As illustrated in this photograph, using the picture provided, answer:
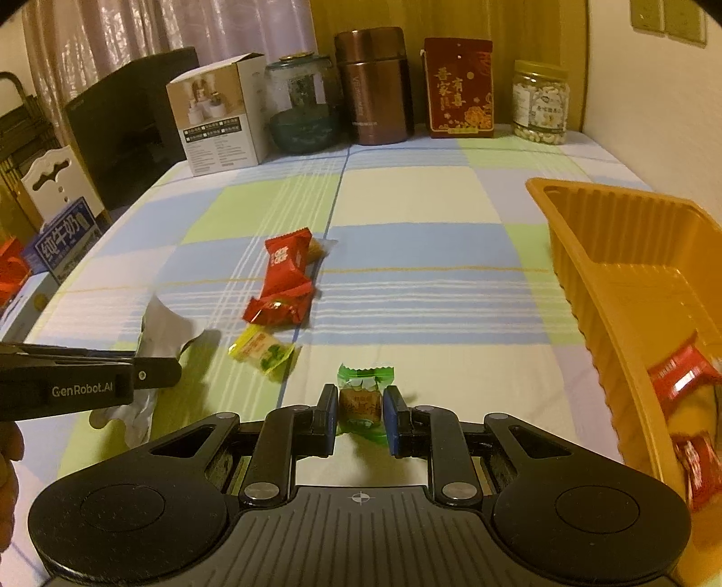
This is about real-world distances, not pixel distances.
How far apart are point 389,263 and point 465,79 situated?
1.192 ft

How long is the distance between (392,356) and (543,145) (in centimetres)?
47.5

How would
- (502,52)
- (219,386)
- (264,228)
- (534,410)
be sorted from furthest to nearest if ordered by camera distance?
(502,52), (264,228), (219,386), (534,410)

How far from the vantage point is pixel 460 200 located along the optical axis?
1.102 ft

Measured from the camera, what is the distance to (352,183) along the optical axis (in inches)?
15.75

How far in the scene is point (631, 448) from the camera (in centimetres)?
11.5

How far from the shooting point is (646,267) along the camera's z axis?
22.7cm

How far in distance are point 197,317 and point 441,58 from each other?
0.472 meters

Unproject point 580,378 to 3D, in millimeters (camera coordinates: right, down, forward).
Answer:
(137, 40, 174)

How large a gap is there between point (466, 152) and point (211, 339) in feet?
1.373

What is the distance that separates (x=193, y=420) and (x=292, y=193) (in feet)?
1.000

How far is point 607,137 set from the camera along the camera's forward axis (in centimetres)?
42.7

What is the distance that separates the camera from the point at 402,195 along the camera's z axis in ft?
1.174

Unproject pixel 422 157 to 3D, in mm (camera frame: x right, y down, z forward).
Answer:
(87, -217, 431)

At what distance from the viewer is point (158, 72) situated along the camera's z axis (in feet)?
1.805

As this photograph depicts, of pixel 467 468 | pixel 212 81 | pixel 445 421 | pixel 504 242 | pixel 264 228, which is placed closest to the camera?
pixel 467 468

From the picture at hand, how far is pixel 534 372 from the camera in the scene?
18.4cm

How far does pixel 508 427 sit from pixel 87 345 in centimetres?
35.2

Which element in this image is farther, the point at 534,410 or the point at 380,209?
the point at 380,209

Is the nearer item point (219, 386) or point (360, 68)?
point (219, 386)

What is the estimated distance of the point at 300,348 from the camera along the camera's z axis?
0.225 m

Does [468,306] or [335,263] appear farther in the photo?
[335,263]

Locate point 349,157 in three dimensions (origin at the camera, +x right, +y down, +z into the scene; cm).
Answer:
(-1.5, -23.0, 46.5)
